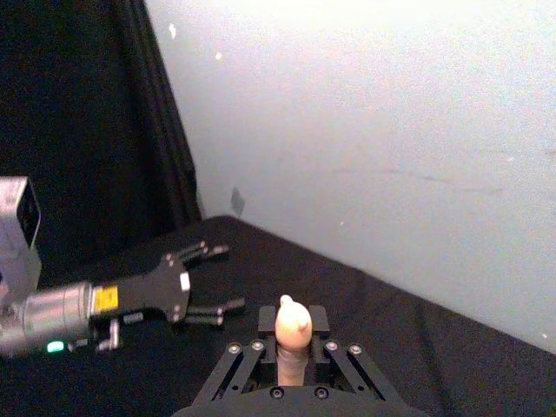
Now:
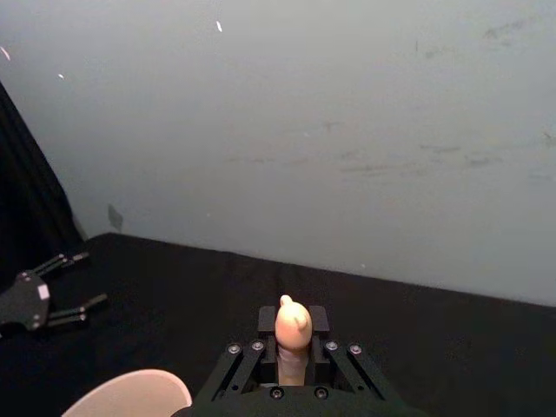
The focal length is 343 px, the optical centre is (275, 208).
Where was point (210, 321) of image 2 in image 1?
hidden
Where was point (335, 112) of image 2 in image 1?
out of view
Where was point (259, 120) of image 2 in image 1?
[443, 131]
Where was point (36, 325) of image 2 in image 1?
[176, 318]
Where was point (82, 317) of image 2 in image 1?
[220, 320]
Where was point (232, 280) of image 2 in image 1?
[362, 304]
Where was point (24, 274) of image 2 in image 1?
[169, 257]
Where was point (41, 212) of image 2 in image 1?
[172, 183]
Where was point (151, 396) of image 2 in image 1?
out of view
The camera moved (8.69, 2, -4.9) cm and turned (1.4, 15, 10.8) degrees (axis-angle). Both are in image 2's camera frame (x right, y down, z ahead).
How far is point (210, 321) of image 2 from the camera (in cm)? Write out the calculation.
Match in image 1: hidden, so can't triangulate
Depth ≈ 46.8 cm
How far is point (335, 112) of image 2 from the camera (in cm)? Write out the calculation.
Match in image 1: out of view, so can't triangulate
Depth ≈ 40.0 cm
